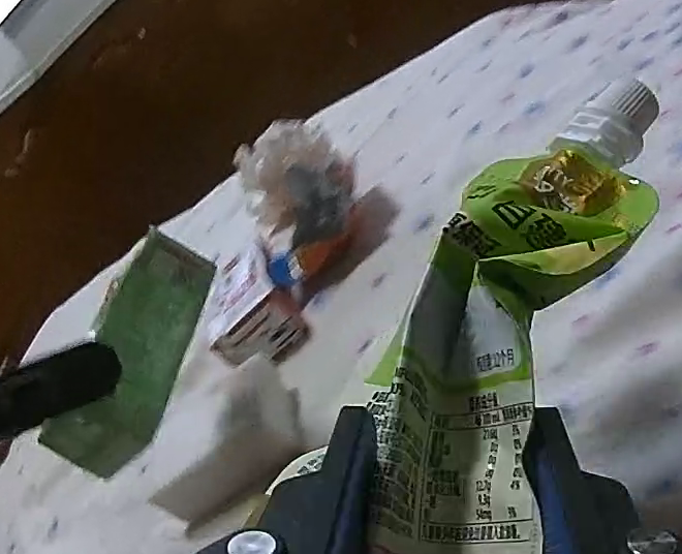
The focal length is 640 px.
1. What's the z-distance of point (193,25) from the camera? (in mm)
1531
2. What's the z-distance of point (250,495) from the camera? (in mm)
284
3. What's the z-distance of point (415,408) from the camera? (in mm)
114
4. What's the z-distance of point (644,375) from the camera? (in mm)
187
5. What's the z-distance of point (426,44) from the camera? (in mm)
1592
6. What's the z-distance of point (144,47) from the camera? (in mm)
1553
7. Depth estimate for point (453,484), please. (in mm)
107
